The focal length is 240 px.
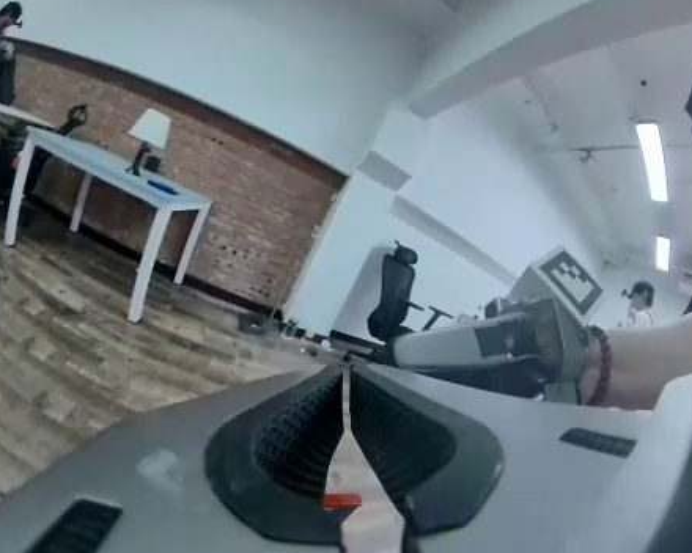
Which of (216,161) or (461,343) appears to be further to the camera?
(216,161)

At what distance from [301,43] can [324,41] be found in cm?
20.3

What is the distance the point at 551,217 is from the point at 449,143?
6.761ft

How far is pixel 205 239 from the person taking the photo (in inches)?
69.54

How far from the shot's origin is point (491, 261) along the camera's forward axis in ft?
8.310

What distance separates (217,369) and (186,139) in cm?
173.7

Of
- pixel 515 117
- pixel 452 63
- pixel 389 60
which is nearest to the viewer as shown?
pixel 452 63

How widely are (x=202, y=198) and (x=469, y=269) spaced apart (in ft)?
8.962

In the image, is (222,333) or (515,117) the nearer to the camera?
(222,333)

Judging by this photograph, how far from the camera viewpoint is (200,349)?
1.250 metres

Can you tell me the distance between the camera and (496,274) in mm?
2696

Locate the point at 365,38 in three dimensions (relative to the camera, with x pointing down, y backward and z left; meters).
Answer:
(-2.074, -1.488, -0.182)

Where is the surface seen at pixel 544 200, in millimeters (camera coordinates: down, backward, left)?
(-961, -2548, -2683)

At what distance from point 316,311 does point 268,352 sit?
0.558 m

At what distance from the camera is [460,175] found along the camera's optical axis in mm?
2094

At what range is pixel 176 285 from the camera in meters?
1.716

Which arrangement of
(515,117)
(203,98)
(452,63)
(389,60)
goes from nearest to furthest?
(452,63) < (203,98) < (389,60) < (515,117)

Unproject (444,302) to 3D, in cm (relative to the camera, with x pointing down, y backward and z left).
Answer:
(30.2, -256.4, -109.6)

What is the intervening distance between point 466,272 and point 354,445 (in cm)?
213.6

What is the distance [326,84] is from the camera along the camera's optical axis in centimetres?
155.2

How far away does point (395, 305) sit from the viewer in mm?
1810

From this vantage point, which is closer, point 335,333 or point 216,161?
point 216,161

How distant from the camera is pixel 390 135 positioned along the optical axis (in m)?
1.620
